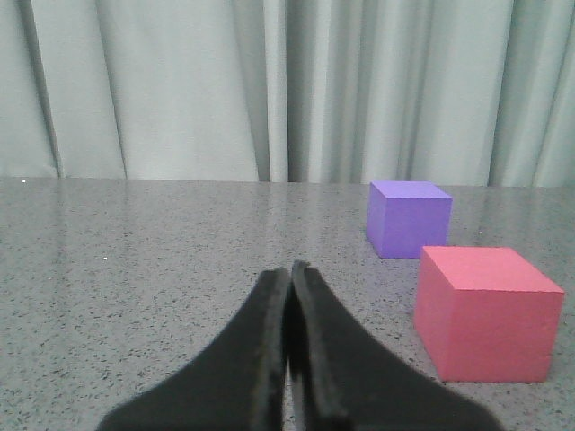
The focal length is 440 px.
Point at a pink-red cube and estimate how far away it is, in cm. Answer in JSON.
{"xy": [486, 312], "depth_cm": 24.0}
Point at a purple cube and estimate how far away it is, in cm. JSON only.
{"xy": [408, 217], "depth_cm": 40.1}
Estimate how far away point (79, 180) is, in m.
0.646
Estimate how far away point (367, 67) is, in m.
0.646
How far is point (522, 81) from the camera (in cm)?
64.5
